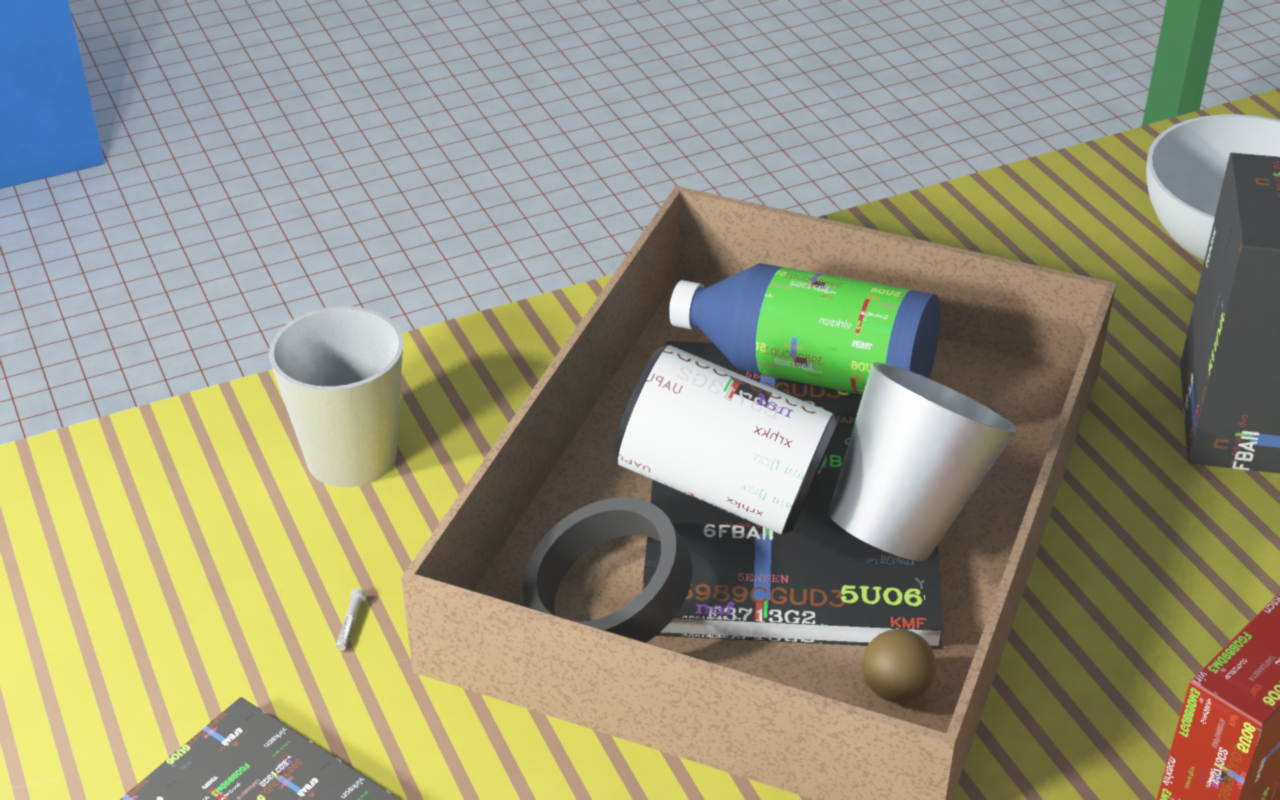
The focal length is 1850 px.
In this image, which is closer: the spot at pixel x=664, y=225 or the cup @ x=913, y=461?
the cup @ x=913, y=461
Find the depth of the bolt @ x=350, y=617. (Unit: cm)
105.1cm
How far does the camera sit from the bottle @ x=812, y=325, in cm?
113.5cm
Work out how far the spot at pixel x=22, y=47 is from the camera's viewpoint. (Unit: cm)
263.7cm
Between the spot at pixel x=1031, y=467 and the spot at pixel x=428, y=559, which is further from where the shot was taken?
the spot at pixel x=1031, y=467
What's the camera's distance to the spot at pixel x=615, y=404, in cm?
119.9cm
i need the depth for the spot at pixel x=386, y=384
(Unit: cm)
109.8cm
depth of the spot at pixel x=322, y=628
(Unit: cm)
105.5cm
